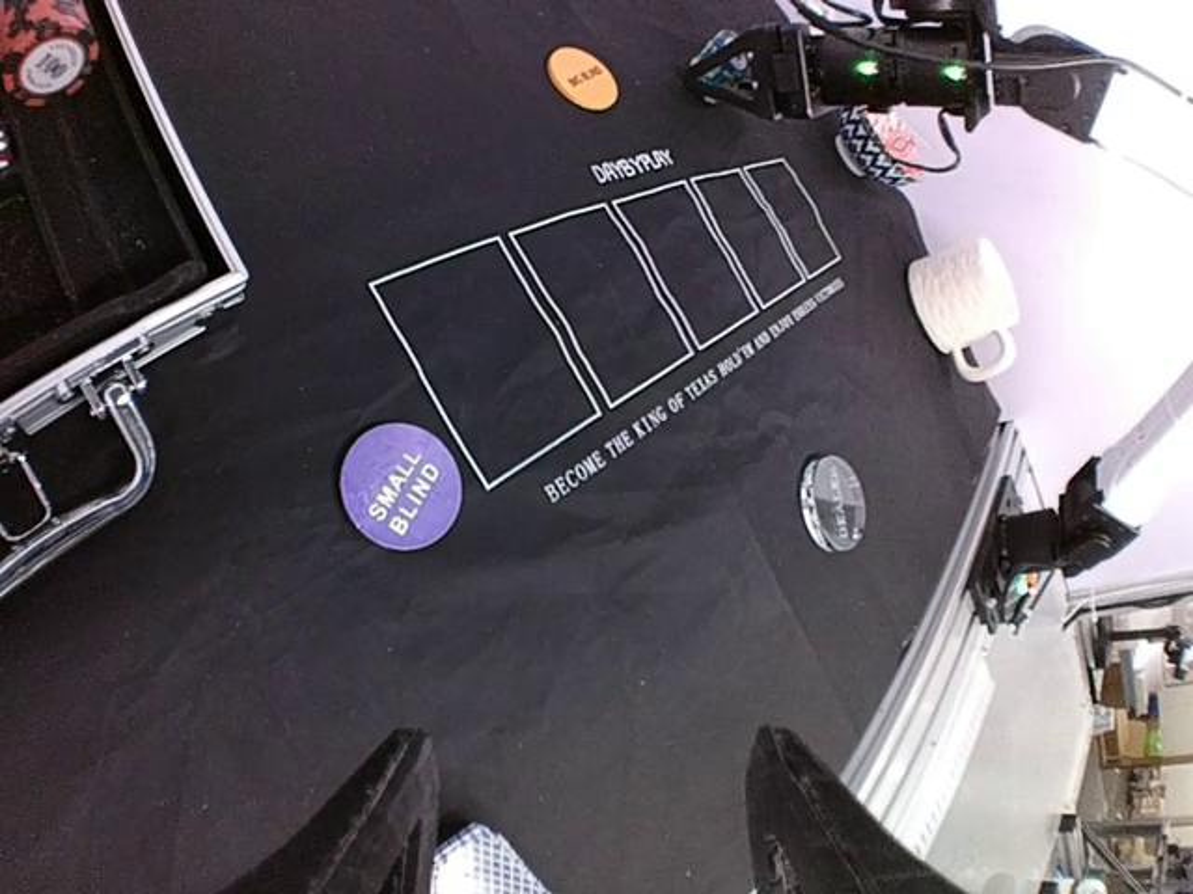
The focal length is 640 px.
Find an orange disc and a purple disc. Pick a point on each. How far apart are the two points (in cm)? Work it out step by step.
Orange disc: pixel (586, 82), depth ~ 34.6 cm
Purple disc: pixel (399, 475), depth ~ 22.3 cm
Gap in the image plane ~ 23.9 cm
Depth gap = 34.6 - 22.3 = 12.3 cm
Straight-line distance = sqrt(gap in the image plane**2 + depth gap**2) = sqrt(23.9**2 + 12.3**2) = 26.9 cm
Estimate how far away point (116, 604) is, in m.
0.157
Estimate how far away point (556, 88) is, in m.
0.333
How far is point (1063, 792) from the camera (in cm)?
60.1
